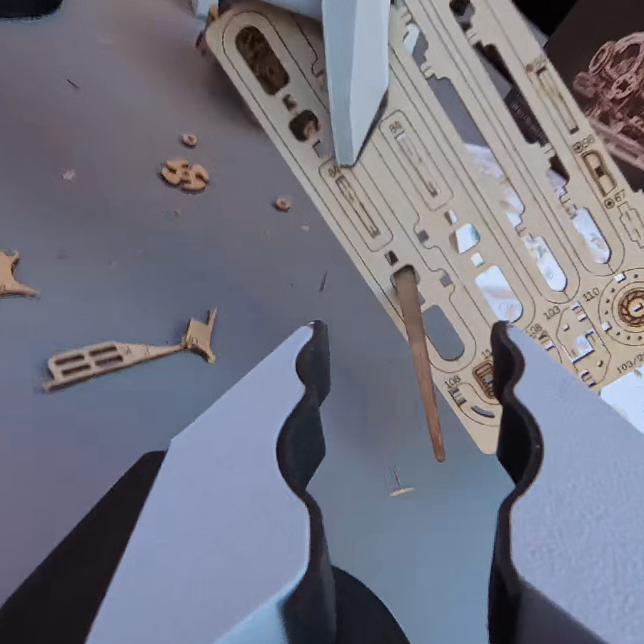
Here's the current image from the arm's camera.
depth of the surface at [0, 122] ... 30 cm.
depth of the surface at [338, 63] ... 17 cm.
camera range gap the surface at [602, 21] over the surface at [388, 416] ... 18 cm.
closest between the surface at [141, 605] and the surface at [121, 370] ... The surface at [141, 605].
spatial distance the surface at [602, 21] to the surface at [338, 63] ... 36 cm.
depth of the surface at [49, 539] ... 18 cm.
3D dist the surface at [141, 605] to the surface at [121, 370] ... 16 cm.
